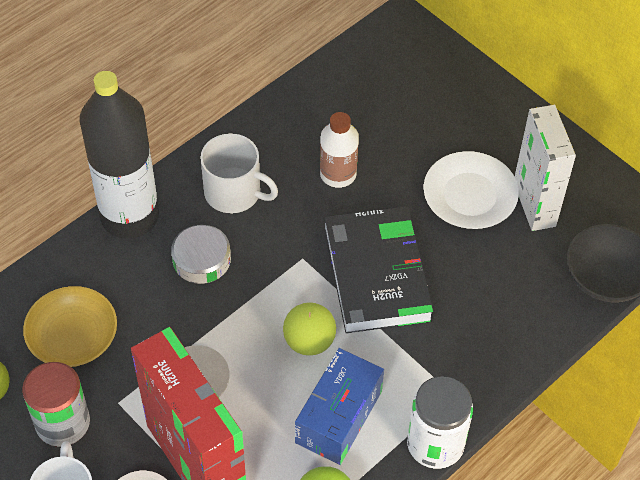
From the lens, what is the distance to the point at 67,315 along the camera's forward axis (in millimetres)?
1964

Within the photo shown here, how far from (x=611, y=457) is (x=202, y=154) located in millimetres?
1179

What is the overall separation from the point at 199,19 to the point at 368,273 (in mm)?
1618

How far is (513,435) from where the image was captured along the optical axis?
9.262 ft

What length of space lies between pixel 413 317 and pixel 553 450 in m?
0.971

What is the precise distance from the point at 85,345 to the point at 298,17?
1687mm

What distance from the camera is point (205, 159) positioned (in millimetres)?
2050

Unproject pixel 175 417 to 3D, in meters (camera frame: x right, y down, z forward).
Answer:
(-0.172, 0.212, 1.647)

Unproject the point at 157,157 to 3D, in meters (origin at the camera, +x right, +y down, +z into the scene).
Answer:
(-0.377, -0.191, 3.201)

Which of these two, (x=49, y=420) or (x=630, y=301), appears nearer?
(x=49, y=420)

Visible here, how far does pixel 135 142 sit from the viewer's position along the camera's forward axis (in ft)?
6.138

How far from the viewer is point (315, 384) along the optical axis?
6.275 feet

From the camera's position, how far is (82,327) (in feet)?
6.409

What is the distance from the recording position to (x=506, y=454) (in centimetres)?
280.0

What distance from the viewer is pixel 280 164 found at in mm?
2121

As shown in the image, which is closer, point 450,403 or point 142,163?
point 450,403

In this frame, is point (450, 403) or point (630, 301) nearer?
point (450, 403)
